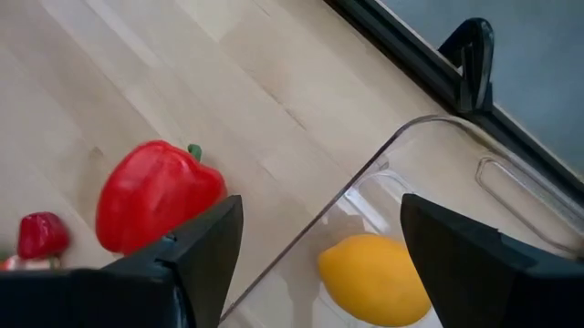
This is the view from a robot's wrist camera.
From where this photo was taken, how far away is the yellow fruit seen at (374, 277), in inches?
Roughly 7 inches
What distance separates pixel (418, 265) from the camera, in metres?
Roughly 0.09 metres
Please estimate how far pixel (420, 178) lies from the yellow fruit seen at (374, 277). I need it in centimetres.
Roughly 10 centimetres
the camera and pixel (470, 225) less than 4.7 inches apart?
Yes
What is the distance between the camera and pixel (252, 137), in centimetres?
Roughly 26 centimetres
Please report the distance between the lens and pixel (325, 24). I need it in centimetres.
Roughly 28 centimetres
